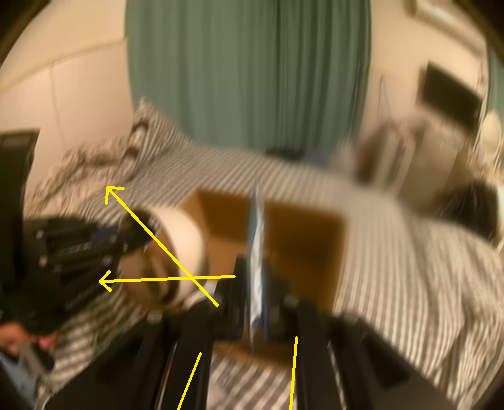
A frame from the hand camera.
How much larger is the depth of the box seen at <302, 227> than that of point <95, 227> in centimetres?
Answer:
About 13.0 centimeters
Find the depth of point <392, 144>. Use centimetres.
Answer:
About 114.5 centimeters
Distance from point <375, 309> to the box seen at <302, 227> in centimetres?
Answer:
About 18.0 centimeters
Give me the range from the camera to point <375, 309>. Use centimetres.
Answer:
About 22.6 centimeters
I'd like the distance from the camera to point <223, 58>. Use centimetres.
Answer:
About 95.6 centimeters
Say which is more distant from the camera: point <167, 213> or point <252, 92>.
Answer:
Point <252, 92>
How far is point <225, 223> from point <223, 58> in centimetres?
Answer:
About 119.4 centimeters
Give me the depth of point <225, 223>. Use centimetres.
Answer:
About 31.5 centimeters
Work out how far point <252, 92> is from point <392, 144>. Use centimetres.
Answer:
About 120.3 centimeters
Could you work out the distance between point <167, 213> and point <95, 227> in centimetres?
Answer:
About 8.0 centimeters
